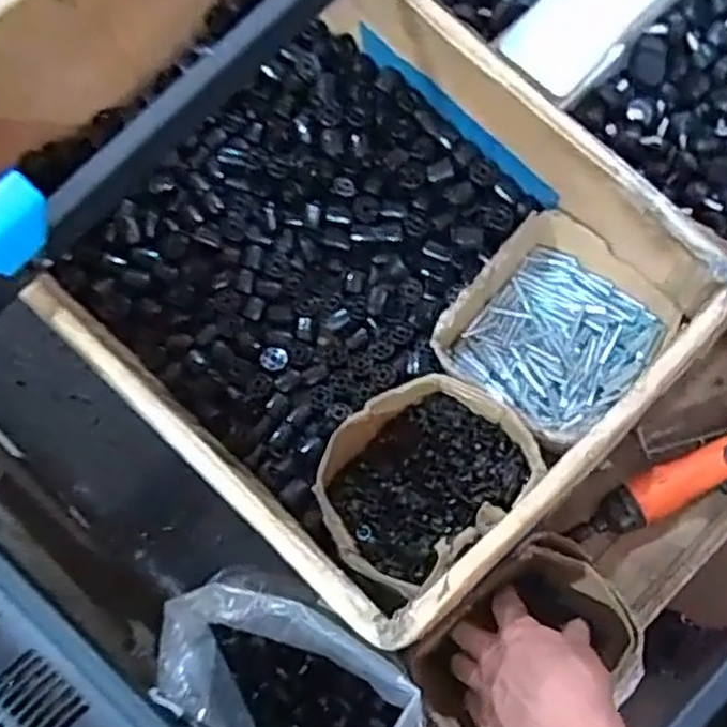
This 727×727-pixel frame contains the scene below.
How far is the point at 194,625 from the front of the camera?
503mm

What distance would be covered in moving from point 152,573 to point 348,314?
12.44 inches

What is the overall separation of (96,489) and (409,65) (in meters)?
0.472

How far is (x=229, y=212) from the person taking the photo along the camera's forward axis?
73.7 centimetres

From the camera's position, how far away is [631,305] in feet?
2.128

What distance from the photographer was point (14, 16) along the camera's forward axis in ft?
2.112

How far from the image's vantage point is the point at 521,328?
0.676m

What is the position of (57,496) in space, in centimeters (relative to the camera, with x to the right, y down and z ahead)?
(-28.5, 12.9, 76.4)

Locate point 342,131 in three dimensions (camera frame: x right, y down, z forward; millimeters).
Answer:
(-15, -191, 710)

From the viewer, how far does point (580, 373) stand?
2.119 ft

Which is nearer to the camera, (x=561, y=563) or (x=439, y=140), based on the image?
(x=561, y=563)

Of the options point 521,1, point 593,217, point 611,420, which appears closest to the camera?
point 611,420

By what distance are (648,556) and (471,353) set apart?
24.5cm

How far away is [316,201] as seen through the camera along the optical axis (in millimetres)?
713

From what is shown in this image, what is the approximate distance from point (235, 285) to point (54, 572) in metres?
0.312

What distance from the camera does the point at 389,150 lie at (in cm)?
70.4

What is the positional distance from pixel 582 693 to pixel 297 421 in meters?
0.323

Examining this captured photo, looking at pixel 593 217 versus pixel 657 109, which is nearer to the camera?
pixel 593 217

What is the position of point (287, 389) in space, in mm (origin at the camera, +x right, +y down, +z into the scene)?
(-63, 25, 692)

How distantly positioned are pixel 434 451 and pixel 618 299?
0.197 meters

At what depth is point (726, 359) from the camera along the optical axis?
27.94 inches

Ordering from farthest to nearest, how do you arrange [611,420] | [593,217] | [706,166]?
[706,166]
[593,217]
[611,420]

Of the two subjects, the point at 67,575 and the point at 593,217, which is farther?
the point at 67,575
